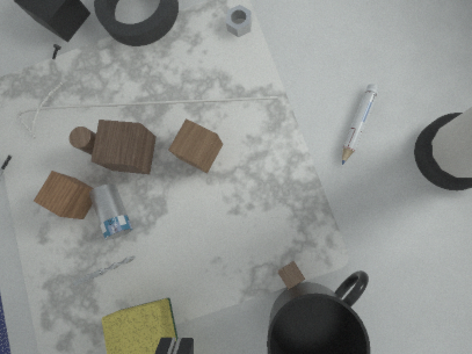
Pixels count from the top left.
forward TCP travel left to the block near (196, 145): 10in
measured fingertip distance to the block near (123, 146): 11in
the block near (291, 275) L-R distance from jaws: 3in to the right
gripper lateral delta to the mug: 4in to the right
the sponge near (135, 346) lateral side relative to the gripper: left
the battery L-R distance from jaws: 5in to the left
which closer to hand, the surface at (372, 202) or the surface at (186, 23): the surface at (372, 202)
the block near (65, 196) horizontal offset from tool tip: 7in to the left
